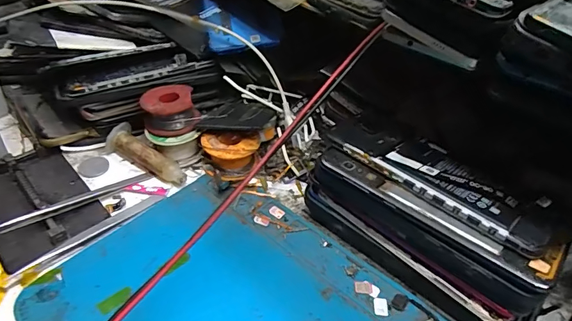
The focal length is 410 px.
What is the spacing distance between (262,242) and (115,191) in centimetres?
13.5

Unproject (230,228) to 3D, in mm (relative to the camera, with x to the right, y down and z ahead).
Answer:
(-45, 55, 334)

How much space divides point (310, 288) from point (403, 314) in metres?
0.065

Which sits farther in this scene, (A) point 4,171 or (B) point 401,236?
(A) point 4,171

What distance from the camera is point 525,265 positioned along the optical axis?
0.241 m

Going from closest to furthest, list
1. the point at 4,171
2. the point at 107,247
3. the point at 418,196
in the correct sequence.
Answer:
the point at 418,196 → the point at 107,247 → the point at 4,171

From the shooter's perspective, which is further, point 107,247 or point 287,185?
point 287,185

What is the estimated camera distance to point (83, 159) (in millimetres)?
382

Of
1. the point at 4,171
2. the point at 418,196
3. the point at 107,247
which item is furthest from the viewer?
the point at 4,171

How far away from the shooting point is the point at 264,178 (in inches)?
14.83

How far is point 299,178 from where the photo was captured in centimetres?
37.9

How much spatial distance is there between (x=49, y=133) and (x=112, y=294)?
0.177 m

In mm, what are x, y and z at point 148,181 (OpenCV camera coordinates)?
(-124, 19, 364)

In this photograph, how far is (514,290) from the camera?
243 mm

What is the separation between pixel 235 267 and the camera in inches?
12.06

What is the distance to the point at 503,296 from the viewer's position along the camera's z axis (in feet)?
0.815

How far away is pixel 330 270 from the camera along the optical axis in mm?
312

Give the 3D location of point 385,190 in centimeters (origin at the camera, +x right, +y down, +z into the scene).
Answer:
(6.7, 2.0, 28.3)

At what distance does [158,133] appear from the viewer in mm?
370

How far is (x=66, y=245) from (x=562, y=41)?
1.082 ft

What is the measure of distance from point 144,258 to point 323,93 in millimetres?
181

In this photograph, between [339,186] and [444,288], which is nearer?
[444,288]
